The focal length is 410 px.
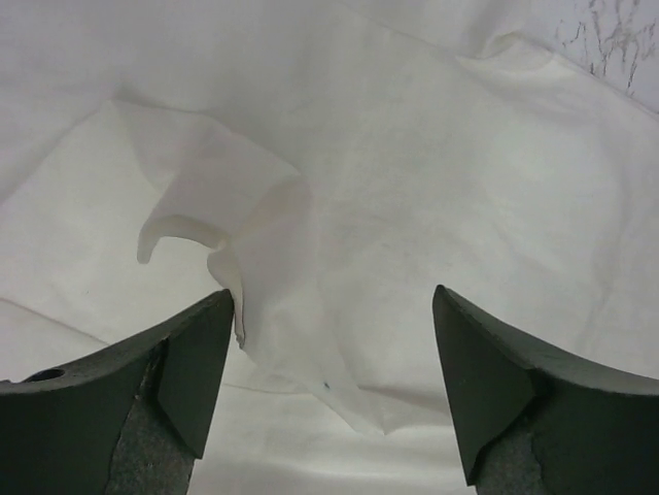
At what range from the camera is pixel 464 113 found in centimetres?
22.2

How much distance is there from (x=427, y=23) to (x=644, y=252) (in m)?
0.230

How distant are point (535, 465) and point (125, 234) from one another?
0.653 ft

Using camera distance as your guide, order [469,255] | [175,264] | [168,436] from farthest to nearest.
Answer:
[469,255] > [175,264] > [168,436]

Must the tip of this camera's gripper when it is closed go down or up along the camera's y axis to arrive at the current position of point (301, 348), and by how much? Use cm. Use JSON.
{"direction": "down", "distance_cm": 4.1}

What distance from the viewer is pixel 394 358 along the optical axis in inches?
10.66

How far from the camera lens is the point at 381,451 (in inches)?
11.76

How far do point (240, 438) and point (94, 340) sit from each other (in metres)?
0.112

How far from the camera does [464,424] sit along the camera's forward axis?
11.4 centimetres

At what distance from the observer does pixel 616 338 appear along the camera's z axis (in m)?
0.316

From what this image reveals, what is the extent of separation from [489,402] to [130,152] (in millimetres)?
184

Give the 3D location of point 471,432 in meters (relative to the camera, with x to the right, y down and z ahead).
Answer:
(0.036, 0.049, 0.107)

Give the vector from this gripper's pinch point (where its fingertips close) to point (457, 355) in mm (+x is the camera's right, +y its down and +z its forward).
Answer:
(38, 13, -30)

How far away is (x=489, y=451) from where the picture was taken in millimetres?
95

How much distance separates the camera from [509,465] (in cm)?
8.4

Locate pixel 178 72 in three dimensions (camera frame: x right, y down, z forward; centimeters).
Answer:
(-7.2, -8.1, 18.4)

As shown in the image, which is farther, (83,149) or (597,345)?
(597,345)

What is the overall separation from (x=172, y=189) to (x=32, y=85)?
0.070m

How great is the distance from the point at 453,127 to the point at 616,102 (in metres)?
0.109

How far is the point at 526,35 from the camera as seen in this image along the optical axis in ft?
0.706

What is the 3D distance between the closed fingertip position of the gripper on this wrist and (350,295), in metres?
0.098

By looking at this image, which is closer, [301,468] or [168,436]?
[168,436]

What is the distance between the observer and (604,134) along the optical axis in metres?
0.248

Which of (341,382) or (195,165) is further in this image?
(341,382)

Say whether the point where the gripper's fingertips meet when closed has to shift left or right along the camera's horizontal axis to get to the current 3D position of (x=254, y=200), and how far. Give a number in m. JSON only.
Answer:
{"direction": "left", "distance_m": 0.040}

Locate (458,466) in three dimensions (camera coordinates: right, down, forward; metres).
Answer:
(0.101, 0.177, 0.326)

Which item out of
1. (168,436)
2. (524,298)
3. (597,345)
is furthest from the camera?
(597,345)
